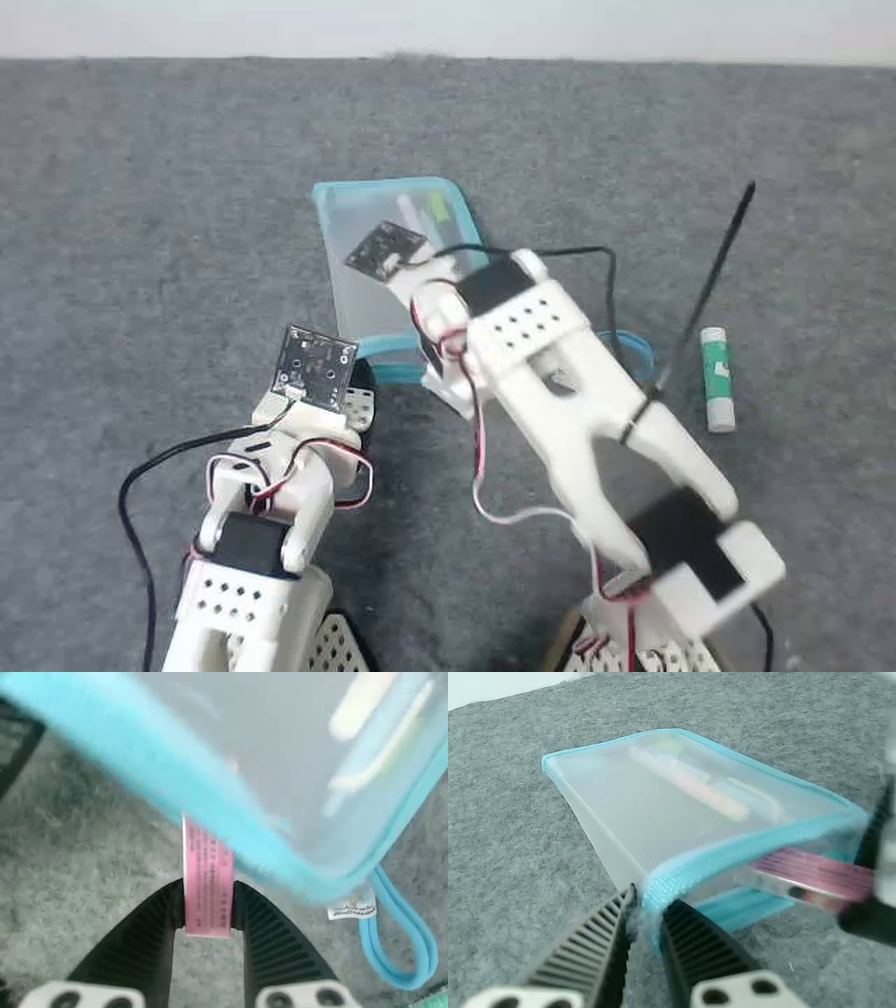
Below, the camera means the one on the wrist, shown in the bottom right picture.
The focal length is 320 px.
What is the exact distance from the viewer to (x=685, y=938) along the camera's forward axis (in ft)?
0.312

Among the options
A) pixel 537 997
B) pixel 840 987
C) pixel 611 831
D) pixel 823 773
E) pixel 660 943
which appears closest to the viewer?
pixel 537 997

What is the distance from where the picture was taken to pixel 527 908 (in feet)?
0.693

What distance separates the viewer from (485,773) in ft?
1.052

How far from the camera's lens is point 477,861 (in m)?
0.241

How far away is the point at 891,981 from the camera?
15.6 cm

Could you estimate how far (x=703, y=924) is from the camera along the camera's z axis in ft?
0.330

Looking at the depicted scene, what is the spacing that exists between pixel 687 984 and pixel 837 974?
120 millimetres

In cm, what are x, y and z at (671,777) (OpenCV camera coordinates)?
(0.1, -5.0, 24.4)

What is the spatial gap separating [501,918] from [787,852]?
7.19 inches

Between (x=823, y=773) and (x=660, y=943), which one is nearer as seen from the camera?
(x=660, y=943)

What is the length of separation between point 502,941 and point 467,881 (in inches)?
2.49

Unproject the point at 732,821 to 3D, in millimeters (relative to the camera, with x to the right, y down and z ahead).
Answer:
(39, -13, 199)

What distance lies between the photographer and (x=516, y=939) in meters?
0.197

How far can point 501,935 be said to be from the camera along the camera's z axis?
0.200 metres

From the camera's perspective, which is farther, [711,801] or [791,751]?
[791,751]

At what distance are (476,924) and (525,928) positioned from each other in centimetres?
3.4

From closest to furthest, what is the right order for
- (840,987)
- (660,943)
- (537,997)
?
(537,997) < (660,943) < (840,987)

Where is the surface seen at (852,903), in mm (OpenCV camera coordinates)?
(66, 22, 116)

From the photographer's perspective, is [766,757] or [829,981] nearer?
[829,981]

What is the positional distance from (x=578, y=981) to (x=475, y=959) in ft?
0.500

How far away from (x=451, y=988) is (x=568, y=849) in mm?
110

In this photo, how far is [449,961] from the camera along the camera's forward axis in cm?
19.0
